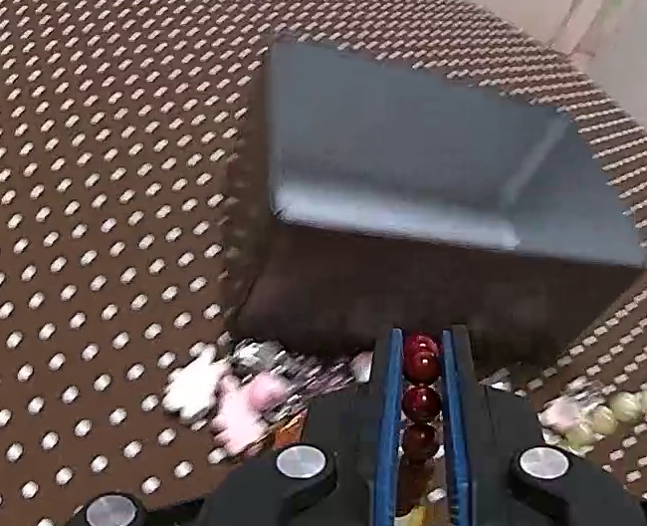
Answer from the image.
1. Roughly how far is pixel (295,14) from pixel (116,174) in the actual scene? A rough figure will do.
0.19 m
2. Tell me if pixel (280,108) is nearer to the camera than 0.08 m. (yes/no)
no
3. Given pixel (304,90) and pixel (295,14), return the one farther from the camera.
pixel (295,14)
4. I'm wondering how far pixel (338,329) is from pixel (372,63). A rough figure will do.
0.10 m
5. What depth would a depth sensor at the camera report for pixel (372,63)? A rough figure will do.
0.23 m
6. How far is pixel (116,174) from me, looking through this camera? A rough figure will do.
0.24 m
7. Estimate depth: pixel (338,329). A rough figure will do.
0.21 m
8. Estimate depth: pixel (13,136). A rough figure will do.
0.23 m
